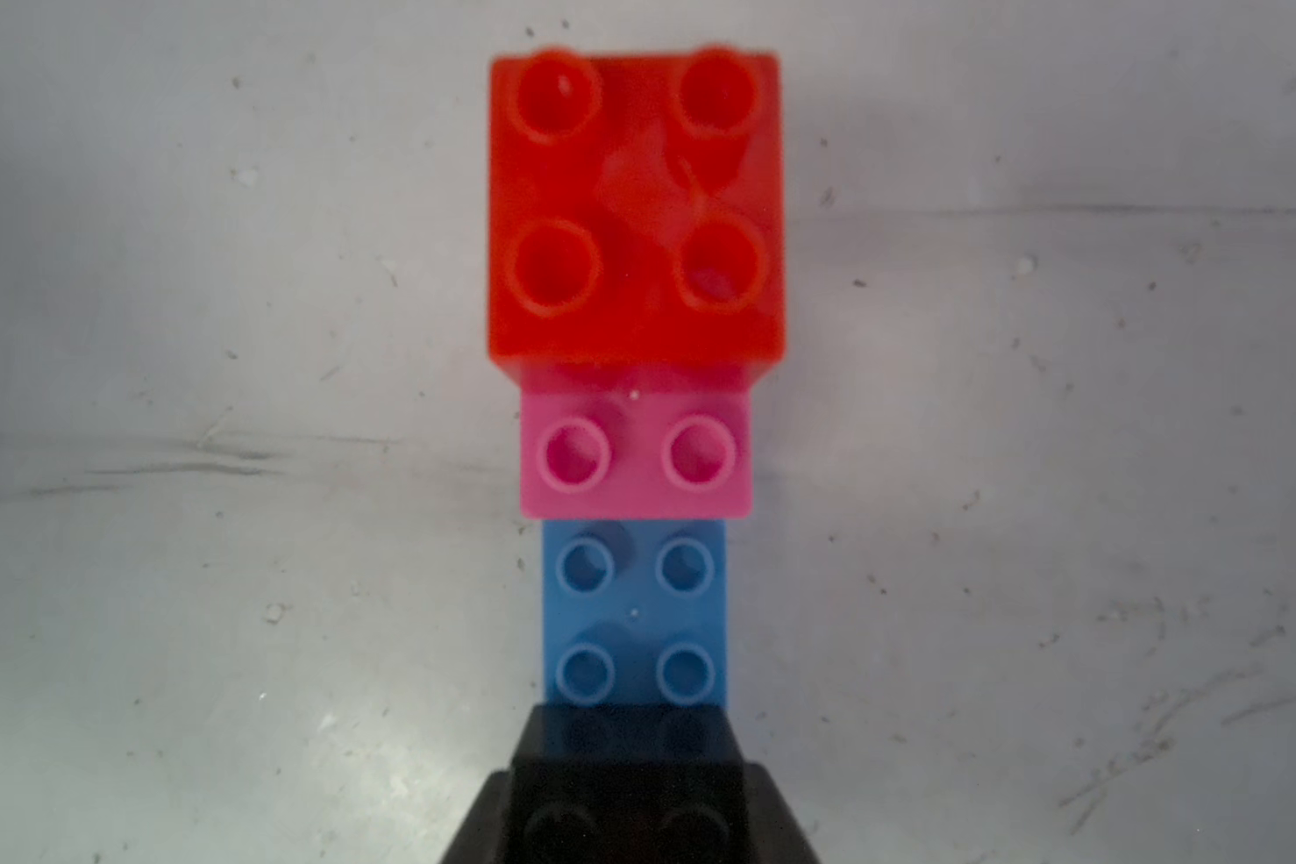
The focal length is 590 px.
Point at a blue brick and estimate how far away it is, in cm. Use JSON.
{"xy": [634, 578], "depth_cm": 9.7}
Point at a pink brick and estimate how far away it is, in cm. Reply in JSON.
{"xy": [634, 446], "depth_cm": 8.9}
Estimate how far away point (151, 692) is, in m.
0.109
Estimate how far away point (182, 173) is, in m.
0.108
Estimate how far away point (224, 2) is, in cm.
10.8
